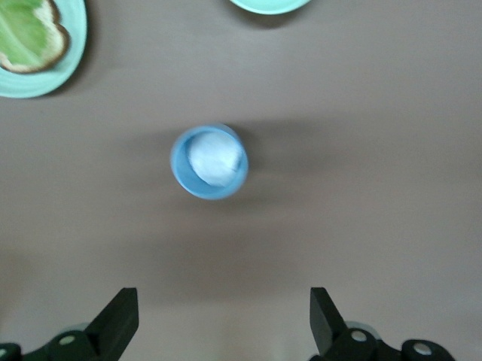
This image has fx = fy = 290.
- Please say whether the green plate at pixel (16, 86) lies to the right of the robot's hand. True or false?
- False
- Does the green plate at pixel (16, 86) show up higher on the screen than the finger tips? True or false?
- True.
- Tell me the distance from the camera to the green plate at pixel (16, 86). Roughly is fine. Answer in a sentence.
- It's roughly 37 cm from the lens.
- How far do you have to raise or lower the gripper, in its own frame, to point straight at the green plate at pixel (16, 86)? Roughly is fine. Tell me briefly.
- 17 cm up in the tool frame.
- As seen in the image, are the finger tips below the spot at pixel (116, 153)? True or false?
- True.
